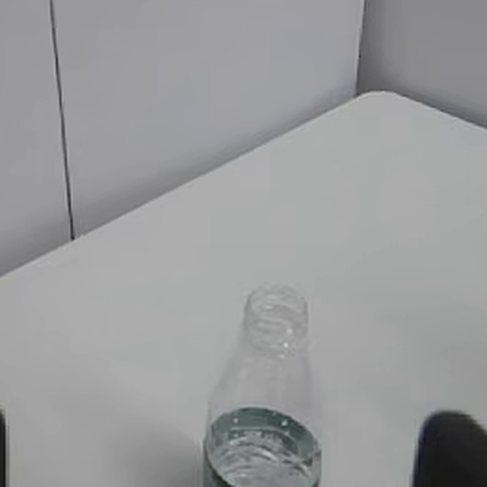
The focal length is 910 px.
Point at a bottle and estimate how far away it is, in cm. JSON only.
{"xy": [263, 473], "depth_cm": 44.7}
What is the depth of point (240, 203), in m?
0.816
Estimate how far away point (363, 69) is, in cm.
106.0
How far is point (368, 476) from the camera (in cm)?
55.4
